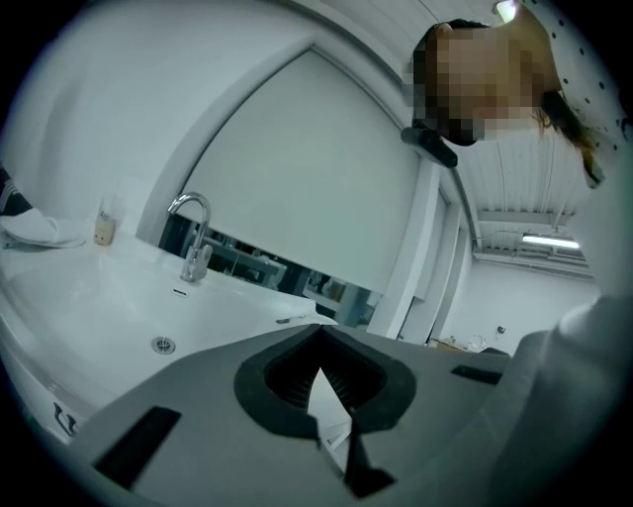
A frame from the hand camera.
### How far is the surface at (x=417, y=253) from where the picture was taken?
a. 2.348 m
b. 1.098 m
b

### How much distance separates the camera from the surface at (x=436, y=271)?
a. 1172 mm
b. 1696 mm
b

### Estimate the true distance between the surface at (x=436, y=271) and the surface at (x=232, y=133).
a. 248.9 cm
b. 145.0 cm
a

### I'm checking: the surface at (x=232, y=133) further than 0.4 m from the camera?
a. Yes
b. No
a

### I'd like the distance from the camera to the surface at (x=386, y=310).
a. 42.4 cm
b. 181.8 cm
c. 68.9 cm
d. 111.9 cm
d

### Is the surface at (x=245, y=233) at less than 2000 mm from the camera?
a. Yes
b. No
a

